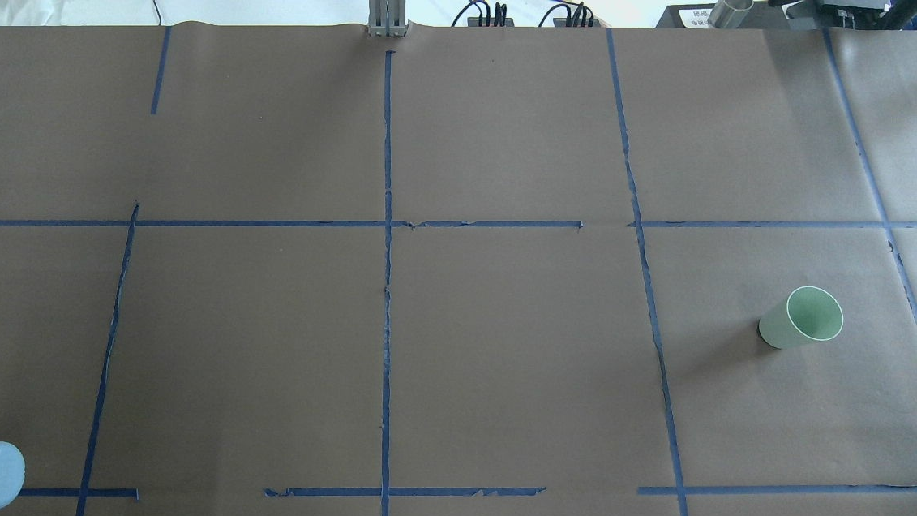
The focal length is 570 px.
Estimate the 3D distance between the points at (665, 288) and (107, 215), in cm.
87.4
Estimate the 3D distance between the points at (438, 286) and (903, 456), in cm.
68.3
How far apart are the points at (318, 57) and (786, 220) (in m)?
0.830
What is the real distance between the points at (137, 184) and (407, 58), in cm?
51.3
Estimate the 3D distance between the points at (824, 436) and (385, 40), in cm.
92.7
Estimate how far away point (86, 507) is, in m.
0.743
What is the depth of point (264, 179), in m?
0.928
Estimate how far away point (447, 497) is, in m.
0.756
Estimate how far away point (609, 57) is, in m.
1.018
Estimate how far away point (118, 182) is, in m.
0.927
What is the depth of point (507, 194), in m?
0.923
